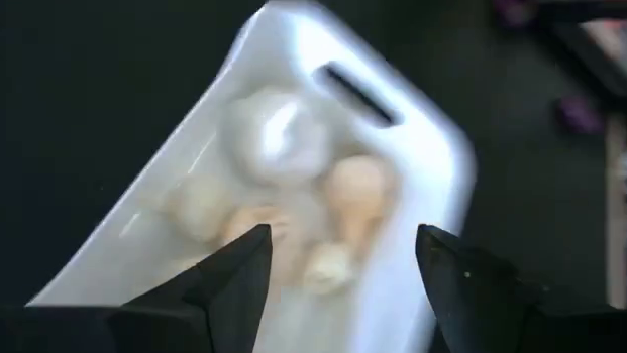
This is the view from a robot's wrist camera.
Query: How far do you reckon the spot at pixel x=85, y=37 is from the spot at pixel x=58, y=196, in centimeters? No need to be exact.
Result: Looks like 9 cm.
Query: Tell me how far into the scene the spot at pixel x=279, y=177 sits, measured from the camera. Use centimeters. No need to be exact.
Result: Roughly 19 cm from the viewpoint.
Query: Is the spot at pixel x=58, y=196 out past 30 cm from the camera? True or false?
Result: false
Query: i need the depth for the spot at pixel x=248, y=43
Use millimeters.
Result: Close to 152 mm.
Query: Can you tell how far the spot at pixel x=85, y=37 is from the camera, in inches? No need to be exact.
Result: The camera is 7 in from the spot at pixel x=85, y=37.
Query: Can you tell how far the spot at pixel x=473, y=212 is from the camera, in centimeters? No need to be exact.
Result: I'd say 29 cm.
